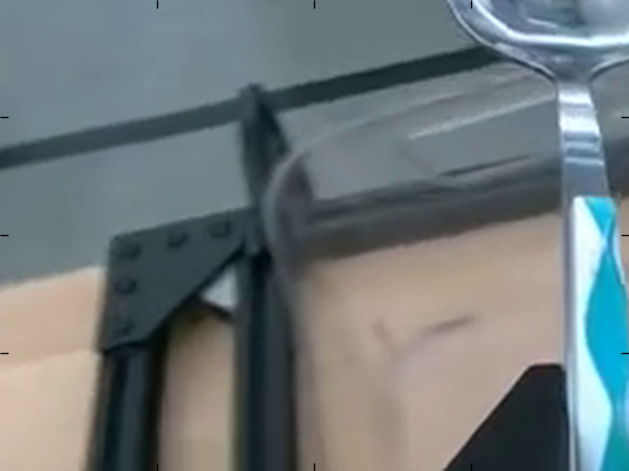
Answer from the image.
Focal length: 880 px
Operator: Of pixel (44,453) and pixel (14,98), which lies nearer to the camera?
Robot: I'd say pixel (44,453).
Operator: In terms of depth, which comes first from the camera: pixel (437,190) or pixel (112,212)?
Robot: I'd say pixel (437,190).
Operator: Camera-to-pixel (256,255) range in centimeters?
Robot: That's 37 cm.
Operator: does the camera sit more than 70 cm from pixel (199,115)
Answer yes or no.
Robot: Yes.
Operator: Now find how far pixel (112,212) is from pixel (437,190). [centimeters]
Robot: Looks like 132 cm.
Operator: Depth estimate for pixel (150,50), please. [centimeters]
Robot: It's about 194 cm away.
